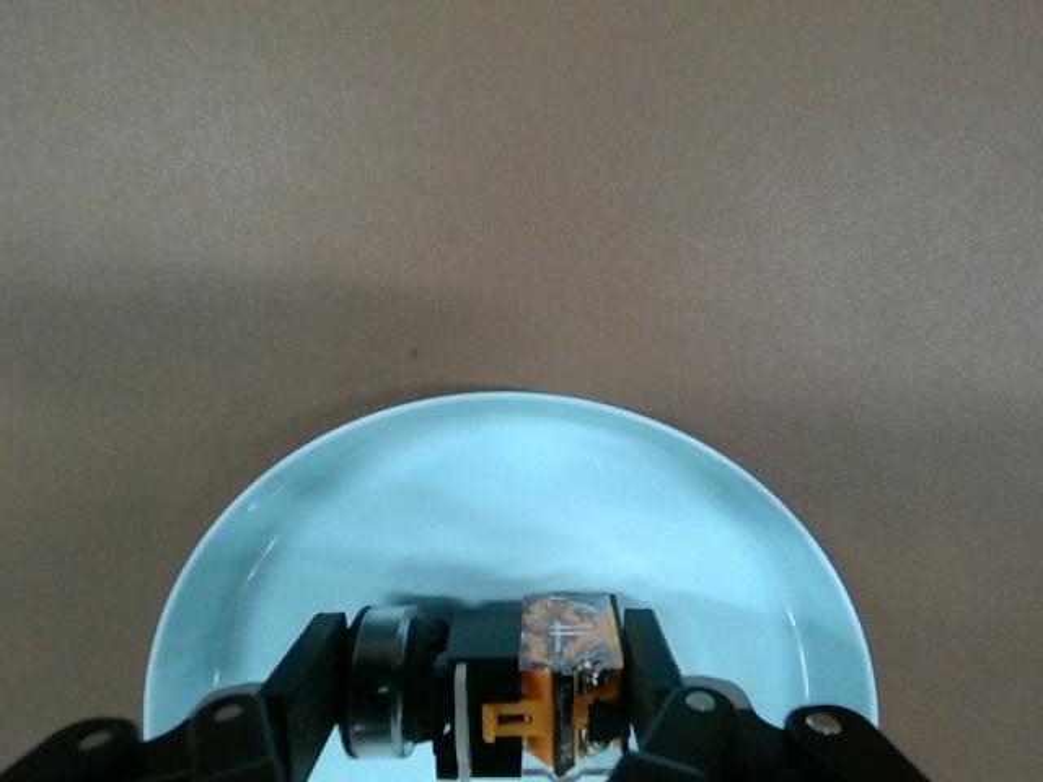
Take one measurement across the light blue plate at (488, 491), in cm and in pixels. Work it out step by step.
Physical size ≈ 16.3 cm
Edge pixels: (186, 567), (823, 555)
Apparent size = √((823 - 186)² + (567 - 555)²) = 637 px
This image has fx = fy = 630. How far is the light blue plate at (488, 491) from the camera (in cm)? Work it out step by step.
Depth = focal length × physical size / apparent size = 630 × 16.3 / 637 = 16.1 cm
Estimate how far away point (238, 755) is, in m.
0.095
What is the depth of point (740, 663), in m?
0.177
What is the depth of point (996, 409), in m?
0.168
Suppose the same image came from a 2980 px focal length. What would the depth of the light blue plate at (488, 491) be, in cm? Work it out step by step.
Depth = focal length × physical size / apparent size = 2980 × 16.3 / 637 = 76.3 cm
